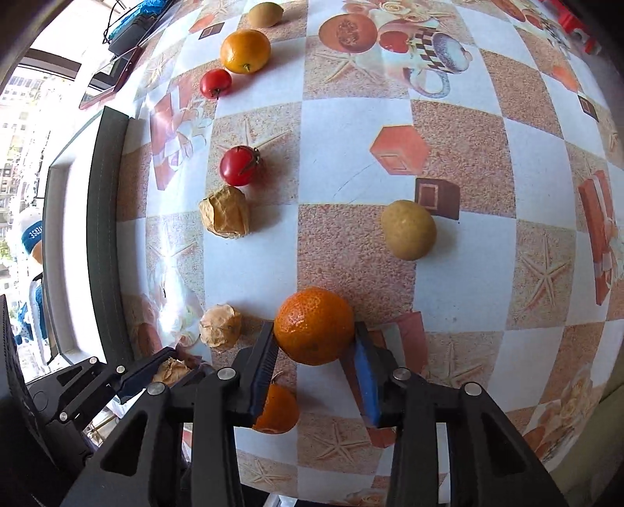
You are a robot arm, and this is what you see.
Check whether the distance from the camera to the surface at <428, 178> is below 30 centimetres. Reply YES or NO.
YES
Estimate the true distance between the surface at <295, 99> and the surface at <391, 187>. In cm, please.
That's roughly 8.9 centimetres.
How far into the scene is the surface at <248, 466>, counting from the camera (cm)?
The surface at <248, 466> sits about 18.2 centimetres away.
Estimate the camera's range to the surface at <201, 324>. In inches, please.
5.5 inches or so.
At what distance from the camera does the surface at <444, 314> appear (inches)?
Around 5.1 inches.
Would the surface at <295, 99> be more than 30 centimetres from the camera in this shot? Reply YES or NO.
NO
